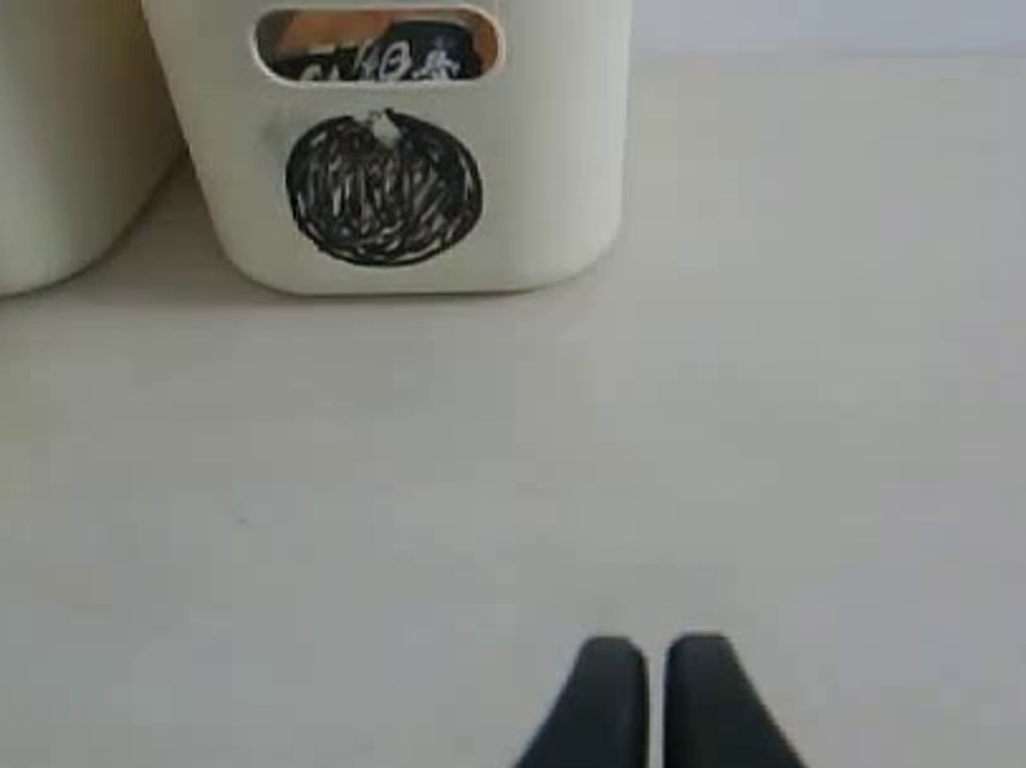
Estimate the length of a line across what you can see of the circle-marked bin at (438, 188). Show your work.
Physical size ≈ 15.7 cm
Edge pixels: (162, 65), (627, 65)
Size in pixels = 627 - 162 = 465 px
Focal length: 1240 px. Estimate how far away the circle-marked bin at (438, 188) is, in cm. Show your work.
Distance from the camera = focal length × physical size / size in pixels = 1240 × 15.7 / 465 = 41.9 cm
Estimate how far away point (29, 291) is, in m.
0.475
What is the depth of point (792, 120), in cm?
60.8
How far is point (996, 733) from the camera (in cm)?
32.1
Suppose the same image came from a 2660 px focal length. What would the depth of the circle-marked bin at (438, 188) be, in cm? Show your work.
Distance from the camera = focal length × physical size / size in pixels = 2660 × 15.7 / 465 = 89.8 cm
